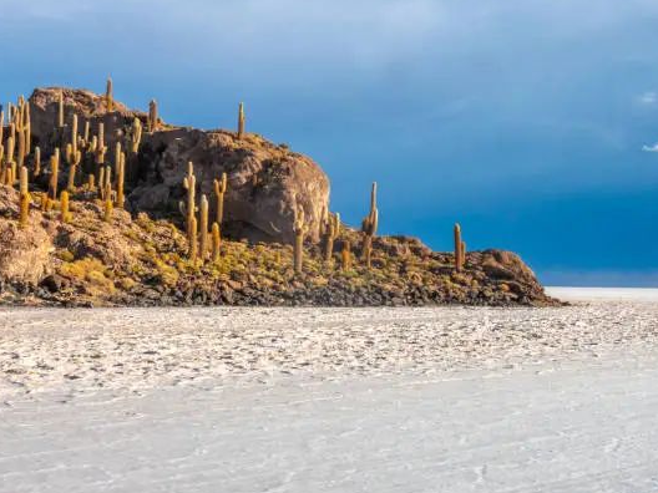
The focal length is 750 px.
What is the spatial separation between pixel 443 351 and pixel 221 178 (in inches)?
929

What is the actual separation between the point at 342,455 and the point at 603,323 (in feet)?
49.0

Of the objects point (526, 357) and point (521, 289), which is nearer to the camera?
point (526, 357)

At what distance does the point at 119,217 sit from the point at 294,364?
2163 cm

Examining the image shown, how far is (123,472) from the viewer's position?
4.61m

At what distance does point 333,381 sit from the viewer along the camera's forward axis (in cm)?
825

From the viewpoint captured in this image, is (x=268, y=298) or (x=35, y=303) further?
(x=268, y=298)

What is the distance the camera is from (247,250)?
3101cm

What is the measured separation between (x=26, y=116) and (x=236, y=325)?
65.5 ft

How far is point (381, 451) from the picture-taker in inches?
204

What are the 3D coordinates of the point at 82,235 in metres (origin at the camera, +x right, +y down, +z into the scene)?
(-8.64, -0.37, 26.31)

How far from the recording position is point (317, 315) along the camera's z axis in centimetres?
2032

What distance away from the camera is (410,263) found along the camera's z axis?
32.6 m

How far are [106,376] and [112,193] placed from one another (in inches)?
999

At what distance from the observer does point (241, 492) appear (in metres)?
4.20

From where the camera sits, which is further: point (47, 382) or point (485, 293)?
point (485, 293)

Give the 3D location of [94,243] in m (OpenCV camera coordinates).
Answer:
(-8.26, -0.11, 26.34)

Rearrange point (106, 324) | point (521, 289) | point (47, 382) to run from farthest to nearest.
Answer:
point (521, 289), point (106, 324), point (47, 382)

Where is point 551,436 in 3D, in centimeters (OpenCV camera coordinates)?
(170, 145, 569)

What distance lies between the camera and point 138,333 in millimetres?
13960

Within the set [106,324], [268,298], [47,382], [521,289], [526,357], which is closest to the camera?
[47,382]

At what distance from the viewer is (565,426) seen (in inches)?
239

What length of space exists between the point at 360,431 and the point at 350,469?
3.72 feet
